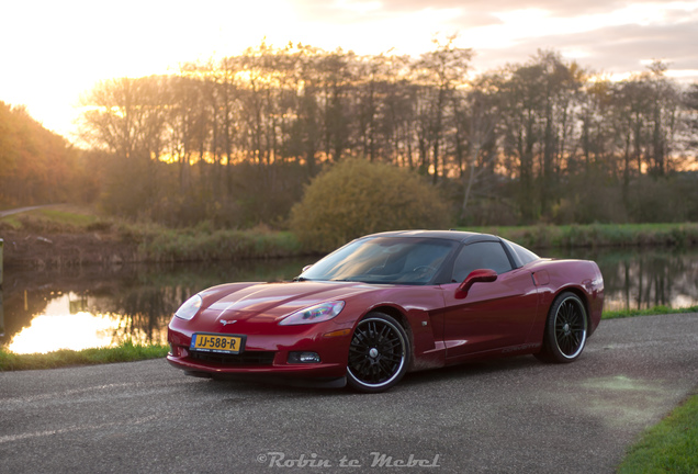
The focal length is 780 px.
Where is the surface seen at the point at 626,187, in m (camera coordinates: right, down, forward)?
(21.11, -3.80, 59.22)

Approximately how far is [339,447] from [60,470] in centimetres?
160

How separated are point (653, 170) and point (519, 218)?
37.7 feet

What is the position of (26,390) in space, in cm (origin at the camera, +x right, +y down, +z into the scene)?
(-282, 134, 680)

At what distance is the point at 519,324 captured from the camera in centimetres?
770

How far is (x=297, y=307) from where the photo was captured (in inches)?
248

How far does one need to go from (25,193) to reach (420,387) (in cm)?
6334

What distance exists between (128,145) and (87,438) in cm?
4584

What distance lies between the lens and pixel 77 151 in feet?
186

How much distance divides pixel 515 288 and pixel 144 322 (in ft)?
44.7

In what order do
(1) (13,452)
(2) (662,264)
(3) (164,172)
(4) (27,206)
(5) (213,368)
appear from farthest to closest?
1. (4) (27,206)
2. (3) (164,172)
3. (2) (662,264)
4. (5) (213,368)
5. (1) (13,452)

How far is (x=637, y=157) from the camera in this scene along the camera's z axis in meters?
60.0

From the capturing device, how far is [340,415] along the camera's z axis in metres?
5.53

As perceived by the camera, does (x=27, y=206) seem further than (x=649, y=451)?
Yes

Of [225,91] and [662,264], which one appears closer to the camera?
[662,264]

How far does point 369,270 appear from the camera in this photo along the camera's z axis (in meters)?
7.39

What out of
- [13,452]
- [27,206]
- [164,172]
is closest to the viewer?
[13,452]

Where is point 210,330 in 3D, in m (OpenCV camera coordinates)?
(-1.14, 0.77, 6.39)

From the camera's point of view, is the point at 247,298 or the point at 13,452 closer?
the point at 13,452

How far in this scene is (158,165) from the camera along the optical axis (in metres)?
50.0

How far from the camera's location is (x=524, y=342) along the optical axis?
7.77 m

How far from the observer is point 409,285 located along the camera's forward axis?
22.7 ft

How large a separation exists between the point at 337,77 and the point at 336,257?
4669cm
